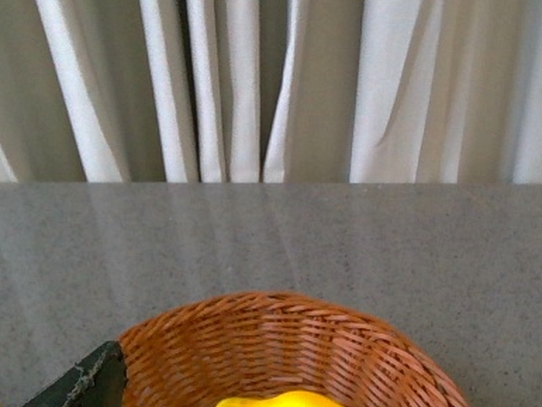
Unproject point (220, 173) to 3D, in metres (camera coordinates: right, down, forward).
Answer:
(-0.057, -0.033, 0.656)

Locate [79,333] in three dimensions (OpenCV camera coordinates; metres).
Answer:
(-0.153, 0.105, 0.456)

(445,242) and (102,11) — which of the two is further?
(102,11)

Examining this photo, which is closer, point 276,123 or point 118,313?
point 118,313

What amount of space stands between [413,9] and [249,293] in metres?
0.305

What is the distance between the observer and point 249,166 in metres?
0.645

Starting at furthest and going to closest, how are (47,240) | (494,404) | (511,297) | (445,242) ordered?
(47,240)
(445,242)
(511,297)
(494,404)

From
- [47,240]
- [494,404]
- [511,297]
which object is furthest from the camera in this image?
[47,240]

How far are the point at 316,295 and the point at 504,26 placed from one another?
1.075 feet

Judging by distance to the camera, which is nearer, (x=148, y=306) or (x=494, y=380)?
(x=494, y=380)

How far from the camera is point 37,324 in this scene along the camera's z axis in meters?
0.467

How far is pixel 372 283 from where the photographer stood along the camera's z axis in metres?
0.485

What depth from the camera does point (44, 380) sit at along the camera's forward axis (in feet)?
1.354

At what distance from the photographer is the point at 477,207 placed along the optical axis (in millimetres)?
586

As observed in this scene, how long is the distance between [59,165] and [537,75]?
564 mm

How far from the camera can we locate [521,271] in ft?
1.600

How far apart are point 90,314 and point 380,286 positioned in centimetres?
24.6

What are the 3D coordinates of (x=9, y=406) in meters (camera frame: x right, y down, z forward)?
(-0.182, 0.142, 0.394)

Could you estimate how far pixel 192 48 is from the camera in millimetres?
582

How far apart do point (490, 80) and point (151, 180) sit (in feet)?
1.349

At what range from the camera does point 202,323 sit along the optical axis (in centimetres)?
36.8

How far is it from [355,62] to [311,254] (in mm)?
206

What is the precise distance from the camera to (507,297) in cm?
45.7
